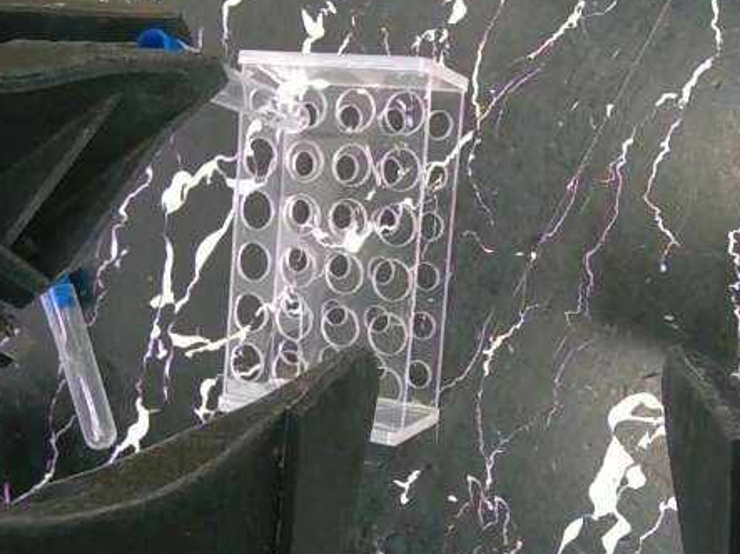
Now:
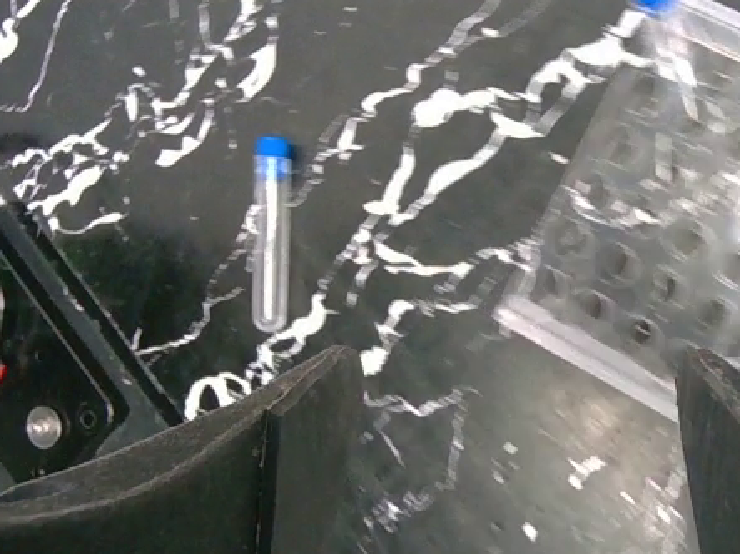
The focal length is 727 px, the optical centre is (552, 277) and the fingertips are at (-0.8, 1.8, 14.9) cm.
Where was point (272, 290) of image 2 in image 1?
[96, 408]
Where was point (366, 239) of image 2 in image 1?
[159, 333]
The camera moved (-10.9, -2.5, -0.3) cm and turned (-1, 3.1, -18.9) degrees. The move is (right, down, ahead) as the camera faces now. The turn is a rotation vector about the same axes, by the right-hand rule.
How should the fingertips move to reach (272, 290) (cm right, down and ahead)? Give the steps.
Match in image 1: (96, 408)
Lens distortion: small
Corrected for the turn = (96, 408) rotated by (1, -3.1, 18.9) degrees = (24, 233)
Disparity in x = 24 − 272 = -248 px
Pixels from centre = 24 − 552 = -528 px
Depth = (focal length × move right − pixels from centre × move ahead) ÷ disparity = (727 × (-10.9) − (-528) × (-0.3)) ÷ (-248) = (-7924.3 − 158.4) ÷ (-248) = -8082.7 ÷ (-248) = 32.6 cm
Right of the camera = (x − centre x) × depth ÷ focal length = (272 − 552) × 32.6 ÷ 727 = -12.6 cm
Down from the camera = (y − centre y) × depth ÷ focal length = (290 − 277) × 32.6 ÷ 727 = 0.6 cm
From the fingertips = (right, down, depth) − fingertips = (-12.6, 0.6, 32.6) − (-0.8, 1.8, 14.9) = (-11.8, -1.2, 17.7) cm
Between the fingers? no
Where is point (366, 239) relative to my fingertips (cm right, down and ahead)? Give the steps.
Match in image 1: (159, 333)
Lens distortion: small
Corrected for the turn = (159, 333) rotated by (1, -3.1, 18.9) degrees = (112, 181)
Disparity in x = 112 − 366 = -254 px
Pixels from centre = 112 − 552 = -440 px
Depth = (focal length × move right − pixels from centre × move ahead) ÷ disparity = (727 × (-10.9) − (-440) × (-0.3)) ÷ (-254) = (-7924.3 − 132) ÷ (-254) = -8056.3 ÷ (-254) = 31.7 cm
Right of the camera = (x − centre x) × depth ÷ focal length = (366 − 552) × 31.7 ÷ 727 = -8.1 cm
Down from the camera = (y − centre y) × depth ÷ focal length = (239 − 277) × 31.7 ÷ 727 = -1.7 cm
From the fingertips = (right, down, depth) − fingertips = (-8.1, -1.7, 31.7) − (-0.8, 1.8, 14.9) = (-7.3, -3.5, 16.8) cm
Between the fingers? no
